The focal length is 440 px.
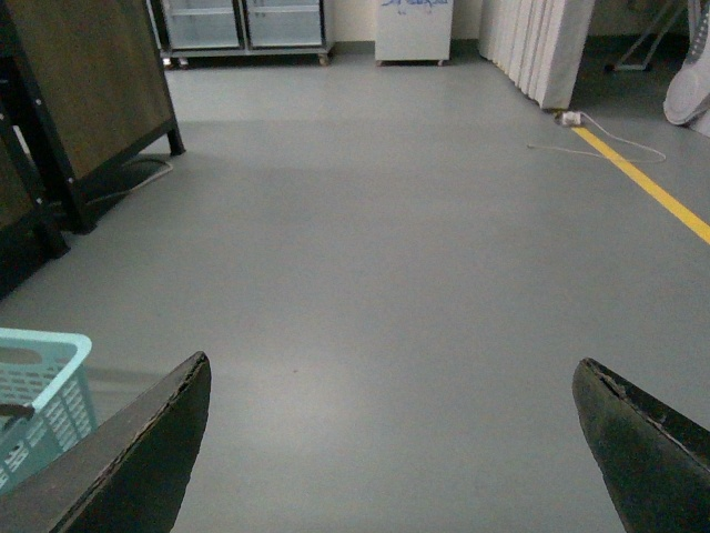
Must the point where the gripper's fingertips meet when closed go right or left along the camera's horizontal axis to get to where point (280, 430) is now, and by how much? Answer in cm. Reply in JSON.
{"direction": "left", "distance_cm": 12.9}

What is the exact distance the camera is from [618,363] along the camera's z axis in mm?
800

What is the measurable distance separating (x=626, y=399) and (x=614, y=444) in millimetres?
10

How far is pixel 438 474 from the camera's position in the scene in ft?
2.085

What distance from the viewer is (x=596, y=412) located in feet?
0.298

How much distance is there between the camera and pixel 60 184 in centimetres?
116.7

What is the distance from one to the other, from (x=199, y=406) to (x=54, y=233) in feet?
4.274

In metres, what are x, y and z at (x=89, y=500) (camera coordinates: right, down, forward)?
(-0.037, 0.032, 0.061)

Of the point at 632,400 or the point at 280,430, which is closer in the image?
the point at 632,400

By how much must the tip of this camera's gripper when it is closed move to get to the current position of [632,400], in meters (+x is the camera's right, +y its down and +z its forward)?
(0.044, 0.002, -0.019)

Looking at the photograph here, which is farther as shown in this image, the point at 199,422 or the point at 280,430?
the point at 280,430

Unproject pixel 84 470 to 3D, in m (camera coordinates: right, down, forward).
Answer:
(-0.040, 0.029, 0.065)

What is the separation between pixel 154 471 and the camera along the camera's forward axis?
0.076m

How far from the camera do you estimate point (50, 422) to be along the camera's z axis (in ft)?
1.683

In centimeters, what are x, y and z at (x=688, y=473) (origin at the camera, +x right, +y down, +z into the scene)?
(5.3, 3.2, 6.9)

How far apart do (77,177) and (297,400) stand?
3.016 ft

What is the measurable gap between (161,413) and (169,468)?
12 mm

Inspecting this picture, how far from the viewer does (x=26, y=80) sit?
1.030 meters

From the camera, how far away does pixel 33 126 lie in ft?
3.542

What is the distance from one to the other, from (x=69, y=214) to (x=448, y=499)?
120.3 cm

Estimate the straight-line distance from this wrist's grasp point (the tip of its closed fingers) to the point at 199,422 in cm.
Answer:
4.2

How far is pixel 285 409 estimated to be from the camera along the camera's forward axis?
2.429 feet
